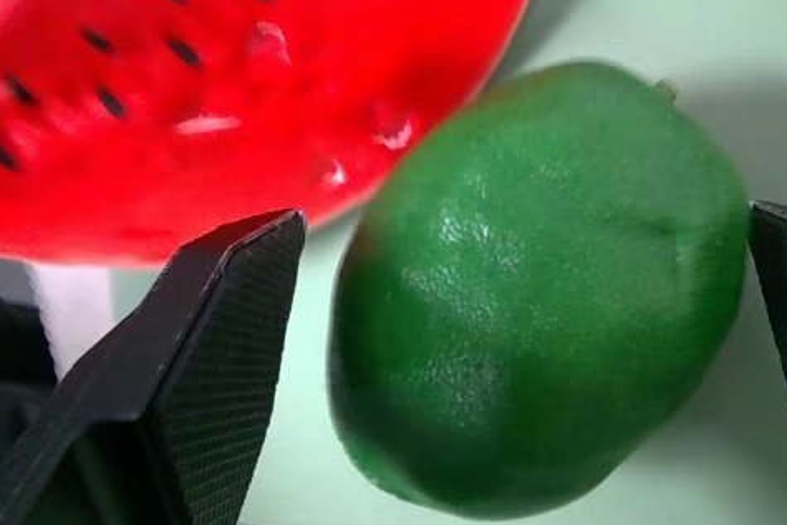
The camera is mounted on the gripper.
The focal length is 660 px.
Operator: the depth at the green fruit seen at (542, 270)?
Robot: 8.0 cm
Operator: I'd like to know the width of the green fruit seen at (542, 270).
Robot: 6.5 cm
